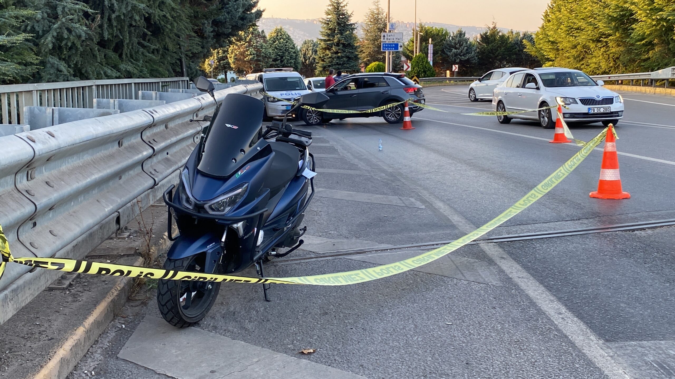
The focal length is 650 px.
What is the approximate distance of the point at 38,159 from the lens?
396 cm

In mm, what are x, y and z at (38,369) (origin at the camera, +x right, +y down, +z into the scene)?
(-1485, 894, 3232)

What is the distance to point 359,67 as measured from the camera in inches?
2709

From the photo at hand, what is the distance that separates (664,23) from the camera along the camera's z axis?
112 feet

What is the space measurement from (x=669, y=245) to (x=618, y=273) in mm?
1007

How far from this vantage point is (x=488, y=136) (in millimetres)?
14906

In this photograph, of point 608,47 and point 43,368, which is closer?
point 43,368

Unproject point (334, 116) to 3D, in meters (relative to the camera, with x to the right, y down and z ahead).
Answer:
(-0.08, -2.30, 20.53)

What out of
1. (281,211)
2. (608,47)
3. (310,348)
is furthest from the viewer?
(608,47)

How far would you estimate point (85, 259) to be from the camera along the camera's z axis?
4793mm

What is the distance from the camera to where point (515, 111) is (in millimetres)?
17984

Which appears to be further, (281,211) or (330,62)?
(330,62)

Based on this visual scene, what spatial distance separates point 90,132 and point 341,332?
2335 millimetres

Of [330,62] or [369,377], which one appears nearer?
[369,377]

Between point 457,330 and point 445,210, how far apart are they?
340 cm

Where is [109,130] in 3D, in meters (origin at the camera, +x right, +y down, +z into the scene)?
(-1.78, -0.46, 5.07)

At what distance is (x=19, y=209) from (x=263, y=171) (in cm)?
150

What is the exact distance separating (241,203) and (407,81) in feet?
54.7

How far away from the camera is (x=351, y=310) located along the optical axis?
448 cm

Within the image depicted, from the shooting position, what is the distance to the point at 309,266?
5406 millimetres

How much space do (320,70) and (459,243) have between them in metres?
63.3

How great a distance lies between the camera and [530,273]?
5.14m

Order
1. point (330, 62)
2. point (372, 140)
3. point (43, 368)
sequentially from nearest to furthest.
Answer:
point (43, 368), point (372, 140), point (330, 62)
